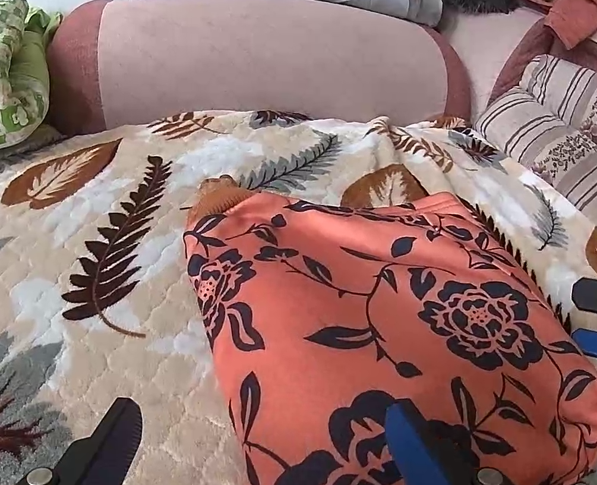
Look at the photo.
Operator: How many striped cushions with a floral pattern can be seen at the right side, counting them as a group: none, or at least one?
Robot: There is at least one striped cushion at the right side.
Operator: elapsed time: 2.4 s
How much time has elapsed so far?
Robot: The elapsed time is 2.4 seconds.
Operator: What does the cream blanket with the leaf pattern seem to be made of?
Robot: It seems to be made of a soft, plush fabric.
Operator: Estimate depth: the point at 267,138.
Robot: It's about 45.2 cm away.
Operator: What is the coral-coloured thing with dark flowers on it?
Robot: It looks like a piece of folded cloth or clothing with a floral print.
